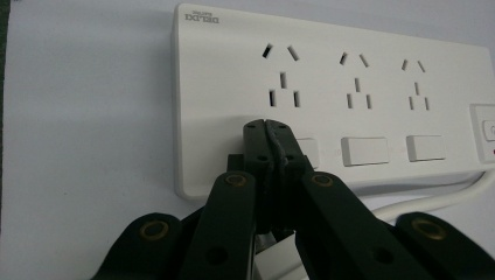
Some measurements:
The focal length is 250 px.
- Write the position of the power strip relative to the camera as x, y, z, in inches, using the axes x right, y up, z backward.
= (2.9, 1.0, -5.5)
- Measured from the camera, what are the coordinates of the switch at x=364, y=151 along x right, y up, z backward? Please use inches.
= (2.4, -0.2, -5.1)
